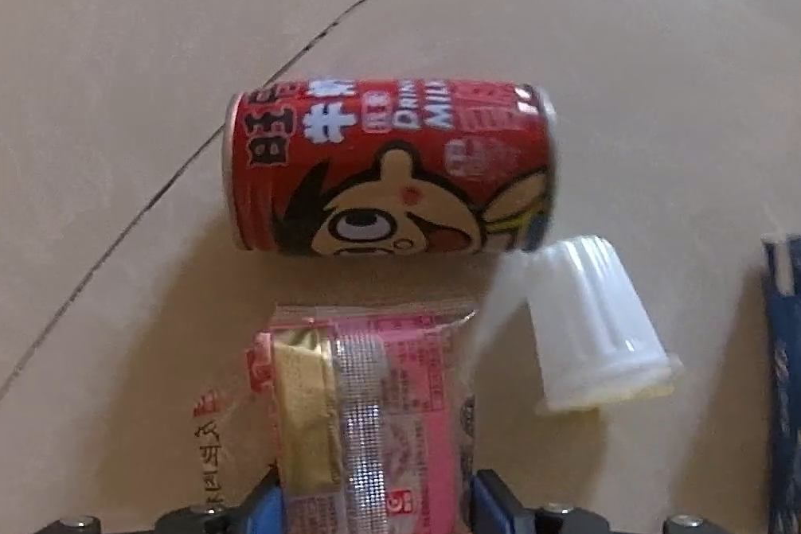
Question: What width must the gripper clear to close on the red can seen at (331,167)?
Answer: 4.7cm

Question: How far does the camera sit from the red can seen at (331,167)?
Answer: 14.2cm

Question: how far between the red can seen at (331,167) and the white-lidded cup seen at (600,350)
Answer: 8.8cm

